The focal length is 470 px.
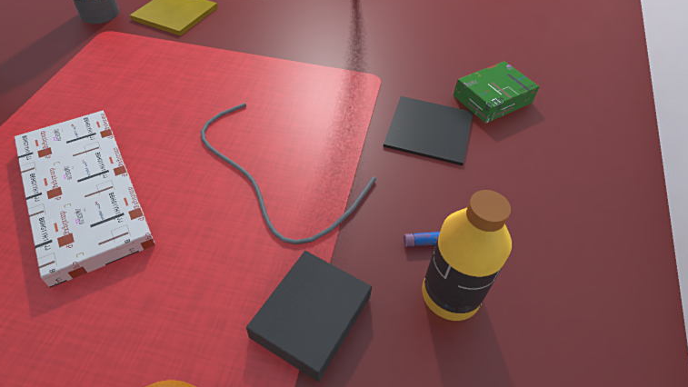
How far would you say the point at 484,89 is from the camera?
614 mm

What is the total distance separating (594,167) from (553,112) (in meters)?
0.104

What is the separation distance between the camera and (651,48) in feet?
2.386

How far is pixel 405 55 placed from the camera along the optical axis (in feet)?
2.317

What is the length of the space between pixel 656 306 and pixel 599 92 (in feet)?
1.106

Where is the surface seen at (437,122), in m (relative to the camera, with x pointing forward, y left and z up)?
(0.605, -0.122, 0.093)

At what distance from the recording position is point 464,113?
61.8 cm

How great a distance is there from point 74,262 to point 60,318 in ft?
0.166

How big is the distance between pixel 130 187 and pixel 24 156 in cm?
13.5

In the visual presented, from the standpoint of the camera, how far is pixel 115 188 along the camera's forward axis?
49.3 centimetres

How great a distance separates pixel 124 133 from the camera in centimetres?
57.5

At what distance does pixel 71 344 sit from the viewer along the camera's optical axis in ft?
1.339

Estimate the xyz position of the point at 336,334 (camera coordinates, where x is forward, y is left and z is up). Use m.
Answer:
(0.398, 0.006, -0.119)

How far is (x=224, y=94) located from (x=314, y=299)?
340 millimetres

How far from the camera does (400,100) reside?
2.068ft

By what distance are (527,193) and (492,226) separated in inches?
8.75

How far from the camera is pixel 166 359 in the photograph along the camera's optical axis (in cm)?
40.3

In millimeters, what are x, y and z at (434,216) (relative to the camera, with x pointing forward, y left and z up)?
(513, -100, -25)
